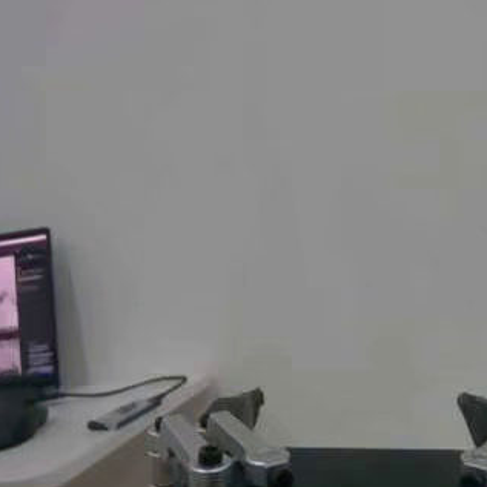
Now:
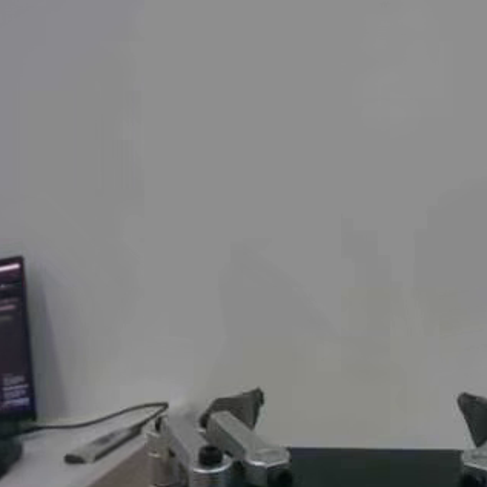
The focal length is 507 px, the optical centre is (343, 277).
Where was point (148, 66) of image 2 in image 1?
[176, 42]
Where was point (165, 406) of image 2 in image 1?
[183, 380]
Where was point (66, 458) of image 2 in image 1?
[90, 425]
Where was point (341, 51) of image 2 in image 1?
[370, 32]
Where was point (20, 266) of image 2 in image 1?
[46, 237]
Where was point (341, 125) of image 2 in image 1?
[367, 107]
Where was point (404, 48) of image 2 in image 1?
[434, 30]
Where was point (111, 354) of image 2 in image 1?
[132, 326]
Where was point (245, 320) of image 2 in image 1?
[264, 298]
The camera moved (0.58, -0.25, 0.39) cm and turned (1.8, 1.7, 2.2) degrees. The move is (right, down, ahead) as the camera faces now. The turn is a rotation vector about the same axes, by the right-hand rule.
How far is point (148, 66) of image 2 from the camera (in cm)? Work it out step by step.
Same point in image 1: (176, 42)
Lens distortion: small
With the camera's turn undone = (176, 42) rotated by (-1.8, -1.7, -2.2) degrees = (153, 66)
Shift in x = 153 − 148 = 5 px, too small to triangulate
Depth ≈ 75.8 cm
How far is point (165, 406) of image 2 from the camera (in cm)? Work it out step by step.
Same point in image 1: (183, 380)
Lens distortion: small
With the camera's turn undone = (183, 380) rotated by (-1.8, -1.7, -2.2) degrees = (170, 404)
Shift in x = 170 − 165 = 5 px, too small to triangulate
Depth ≈ 70.4 cm
